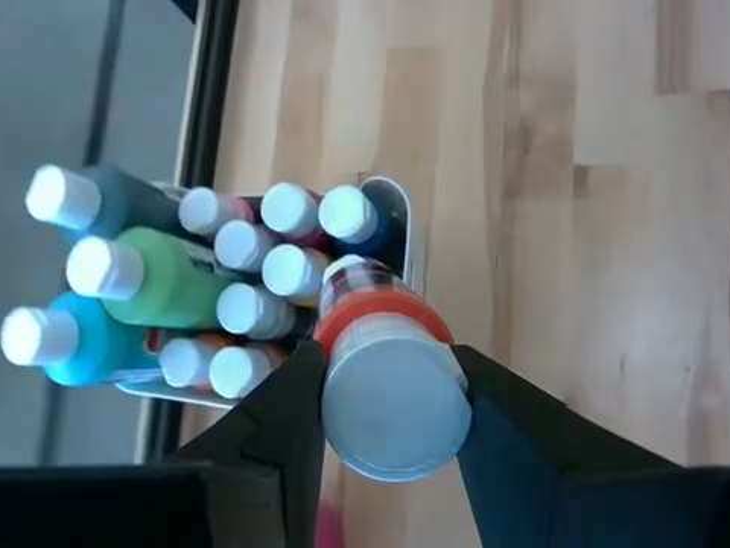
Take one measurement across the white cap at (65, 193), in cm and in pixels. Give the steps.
Physical size ≈ 2.7 cm
Edges: (55, 224), (73, 172)
Size in the image = √((73 - 55)² + (224 - 172)²) = 55 px
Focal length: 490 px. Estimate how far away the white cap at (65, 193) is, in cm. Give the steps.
Depth = focal length × physical size / size in the image = 490 × 2.7 / 55 = 24.1 cm
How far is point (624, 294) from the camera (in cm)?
29.3
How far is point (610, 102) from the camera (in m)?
0.31
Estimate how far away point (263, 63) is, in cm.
41.1
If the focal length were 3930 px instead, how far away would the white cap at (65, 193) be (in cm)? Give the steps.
Depth = focal length × physical size / size in the image = 3930 × 2.7 / 55 = 192.9 cm
